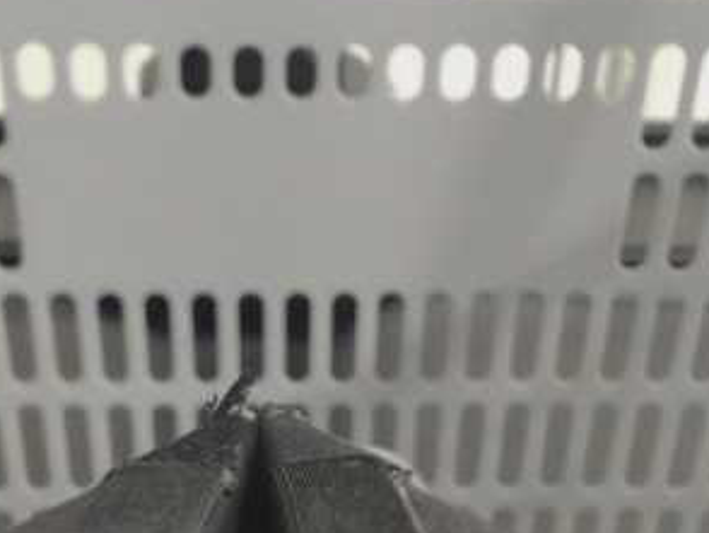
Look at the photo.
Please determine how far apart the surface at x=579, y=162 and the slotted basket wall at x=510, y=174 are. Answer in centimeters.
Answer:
The distance is about 2.1 centimeters.
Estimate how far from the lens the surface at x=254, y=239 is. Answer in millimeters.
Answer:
Around 460 millimeters.
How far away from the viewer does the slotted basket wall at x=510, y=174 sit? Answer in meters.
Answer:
I'd say 0.460 meters.
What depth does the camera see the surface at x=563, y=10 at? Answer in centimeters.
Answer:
Close to 41.6 centimeters.
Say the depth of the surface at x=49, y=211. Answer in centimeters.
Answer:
Around 44.7 centimeters.
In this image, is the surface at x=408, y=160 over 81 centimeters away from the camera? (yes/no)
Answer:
No
